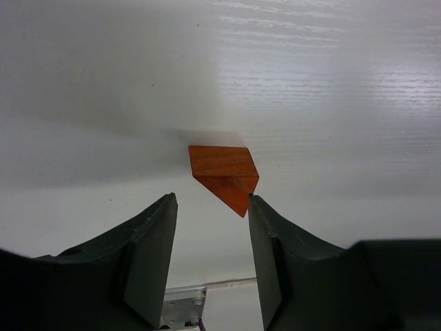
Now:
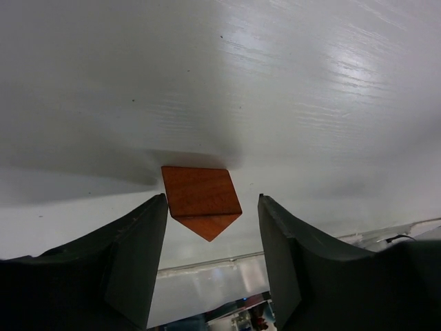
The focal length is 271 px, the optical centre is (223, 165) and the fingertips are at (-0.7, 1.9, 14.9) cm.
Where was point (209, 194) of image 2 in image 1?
[228, 163]
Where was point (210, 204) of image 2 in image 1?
[228, 170]
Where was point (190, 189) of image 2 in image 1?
[211, 160]
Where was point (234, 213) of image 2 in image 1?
[250, 176]
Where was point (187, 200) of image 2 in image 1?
[207, 166]
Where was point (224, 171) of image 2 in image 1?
[244, 149]
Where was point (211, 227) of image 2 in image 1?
[236, 196]
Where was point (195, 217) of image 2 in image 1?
[214, 179]
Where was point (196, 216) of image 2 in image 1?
[215, 177]
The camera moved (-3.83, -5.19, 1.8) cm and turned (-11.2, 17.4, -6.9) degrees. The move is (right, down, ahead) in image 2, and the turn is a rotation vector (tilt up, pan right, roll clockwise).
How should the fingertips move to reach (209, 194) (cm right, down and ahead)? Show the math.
Match in image 1: (228, 163)
Lens distortion: small
Without the rotation = (228, 163) rotated by (11.2, -17.4, 6.9) degrees = (146, 103)
Parallax in y = 103 - 194 = -91 px
Pixels from centre = 103 - 165 = -62 px
Depth = (focal length × move down - pixels from centre × move ahead) / parallax = (271 × (-5.19) - (-62) × 1.8) / (-91) = (-1406.49 - (-111.6)) / (-91) = -1294.89 / (-91) = 14.2 cm
Right of the camera = (x - centre x) × depth / focal length = (209 - 223) × 14.2 / 271 = -0.7 cm
Down from the camera = (y - centre y) × depth / focal length = (194 - 165) × 14.2 / 271 = 1.5 cm
Offset = (right, down, depth) - fingertips = (-0.7, 1.5, 14.2) - (-0.7, 1.9, 14.9) = (0.0, -0.4, -0.7) cm
Between the fingers? yes
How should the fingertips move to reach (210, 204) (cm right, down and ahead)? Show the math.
Match in image 1: (228, 170)
Lens distortion: small
Without the rotation = (228, 170) rotated by (11.2, -17.4, 6.9) degrees = (146, 111)
Parallax in y = 111 - 204 = -93 px
Pixels from centre = 111 - 165 = -54 px
Depth = (focal length × move down - pixels from centre × move ahead) / parallax = (271 × (-5.19) - (-54) × 1.8) / (-93) = (-1406.49 - (-97.2)) / (-93) = -1309.29 / (-93) = 14.1 cm
Right of the camera = (x - centre x) × depth / focal length = (210 - 223) × 14.1 / 271 = -0.7 cm
Down from the camera = (y - centre y) × depth / focal length = (204 - 165) × 14.1 / 271 = 2.0 cm
Offset = (right, down, depth) - fingertips = (-0.7, 2.0, 14.1) - (-0.7, 1.9, 14.9) = (0.0, 0.1, -0.8) cm
Between the fingers? yes
